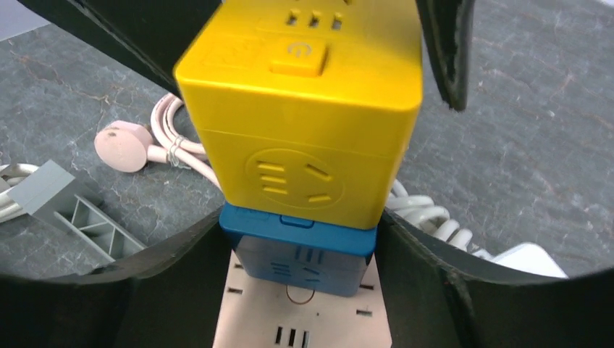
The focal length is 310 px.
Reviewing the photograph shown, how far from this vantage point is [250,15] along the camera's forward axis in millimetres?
86

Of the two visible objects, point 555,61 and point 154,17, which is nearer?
point 154,17

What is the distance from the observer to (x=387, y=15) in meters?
0.085

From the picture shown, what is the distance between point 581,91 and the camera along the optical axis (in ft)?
0.876

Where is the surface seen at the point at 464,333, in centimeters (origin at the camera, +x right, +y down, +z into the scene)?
(3.3, 3.2, 6.4)

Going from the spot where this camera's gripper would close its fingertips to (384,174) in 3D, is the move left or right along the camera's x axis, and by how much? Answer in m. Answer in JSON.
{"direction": "right", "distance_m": 0.023}

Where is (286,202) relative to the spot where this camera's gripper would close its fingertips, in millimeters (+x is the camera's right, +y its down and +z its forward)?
(-5, -7, -43)

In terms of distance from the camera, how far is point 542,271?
0.520ft

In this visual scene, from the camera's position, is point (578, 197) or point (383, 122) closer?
point (383, 122)

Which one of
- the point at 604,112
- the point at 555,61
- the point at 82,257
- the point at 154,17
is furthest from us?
the point at 555,61

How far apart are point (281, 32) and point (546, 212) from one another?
0.725 ft

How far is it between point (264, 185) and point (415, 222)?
4.38 inches

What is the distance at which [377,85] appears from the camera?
0.229ft

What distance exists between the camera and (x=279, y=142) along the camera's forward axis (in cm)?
8.2

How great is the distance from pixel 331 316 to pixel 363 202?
84 millimetres

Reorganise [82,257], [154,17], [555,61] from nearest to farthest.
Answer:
[154,17] → [82,257] → [555,61]

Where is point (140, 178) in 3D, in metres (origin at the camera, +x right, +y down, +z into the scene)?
(-0.125, 0.003, 0.237)

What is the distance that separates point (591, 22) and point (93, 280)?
45.8 cm

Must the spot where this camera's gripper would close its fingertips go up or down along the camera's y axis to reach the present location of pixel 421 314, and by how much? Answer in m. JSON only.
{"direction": "down", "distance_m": 0.022}

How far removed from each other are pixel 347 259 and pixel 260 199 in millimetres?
39

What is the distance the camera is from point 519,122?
0.251m

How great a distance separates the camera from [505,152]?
0.236 metres

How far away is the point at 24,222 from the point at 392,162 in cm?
26.6

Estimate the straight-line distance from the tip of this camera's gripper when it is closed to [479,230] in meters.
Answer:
0.130

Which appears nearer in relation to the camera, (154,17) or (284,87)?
(284,87)

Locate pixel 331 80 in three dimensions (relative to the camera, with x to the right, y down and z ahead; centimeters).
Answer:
(0.6, -2.1, 7.1)

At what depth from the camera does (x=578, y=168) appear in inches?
8.90
